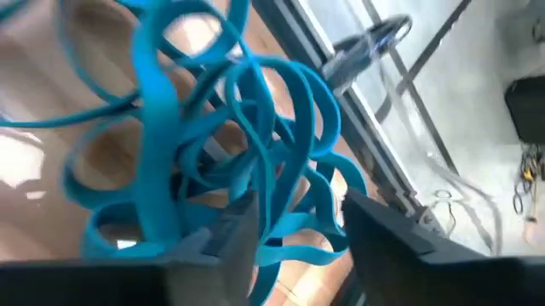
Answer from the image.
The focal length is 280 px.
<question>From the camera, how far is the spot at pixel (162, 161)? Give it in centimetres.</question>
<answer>Roughly 11.4 centimetres.</answer>
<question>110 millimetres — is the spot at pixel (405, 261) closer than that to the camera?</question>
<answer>Yes.</answer>
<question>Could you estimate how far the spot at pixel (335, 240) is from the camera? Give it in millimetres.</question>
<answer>Roughly 195 millimetres.</answer>
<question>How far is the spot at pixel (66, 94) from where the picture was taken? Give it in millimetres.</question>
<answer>Roughly 131 millimetres.</answer>
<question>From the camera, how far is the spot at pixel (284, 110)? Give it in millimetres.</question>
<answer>Roughly 198 millimetres.</answer>
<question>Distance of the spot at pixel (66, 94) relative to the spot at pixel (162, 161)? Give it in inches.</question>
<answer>Roughly 2.5 inches.</answer>
